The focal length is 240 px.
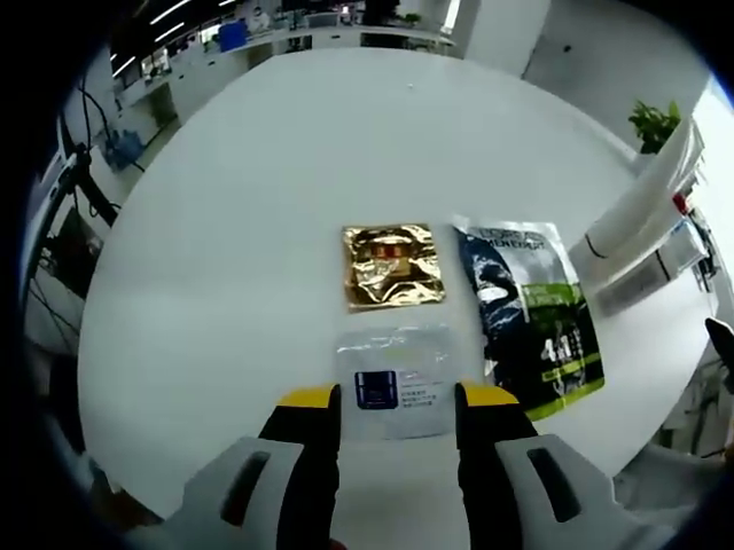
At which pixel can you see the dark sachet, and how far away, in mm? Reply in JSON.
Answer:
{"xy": [530, 315], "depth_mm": 148}

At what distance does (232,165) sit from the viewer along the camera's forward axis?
0.196 meters

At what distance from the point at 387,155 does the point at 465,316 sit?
168 mm

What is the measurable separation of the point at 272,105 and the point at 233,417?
39.6 cm

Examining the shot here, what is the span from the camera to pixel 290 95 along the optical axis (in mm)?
286

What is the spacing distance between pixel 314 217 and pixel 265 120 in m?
0.215

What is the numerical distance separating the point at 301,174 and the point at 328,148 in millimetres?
48

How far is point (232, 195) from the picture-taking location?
176 millimetres

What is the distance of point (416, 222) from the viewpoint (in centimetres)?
17.8

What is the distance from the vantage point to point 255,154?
0.205 metres

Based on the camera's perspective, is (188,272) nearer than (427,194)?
Yes

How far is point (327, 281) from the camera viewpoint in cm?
15.0

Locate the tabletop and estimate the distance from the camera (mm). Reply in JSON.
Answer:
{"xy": [229, 229], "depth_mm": 160}

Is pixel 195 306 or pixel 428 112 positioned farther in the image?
pixel 428 112

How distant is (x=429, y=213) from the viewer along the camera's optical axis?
0.184 meters

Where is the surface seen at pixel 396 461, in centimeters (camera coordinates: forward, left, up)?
(10.6, -0.3, -9.8)

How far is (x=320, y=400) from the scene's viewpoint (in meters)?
0.085

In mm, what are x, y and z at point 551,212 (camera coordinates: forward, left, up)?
(210, -171, 74)

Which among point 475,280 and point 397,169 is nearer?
point 475,280
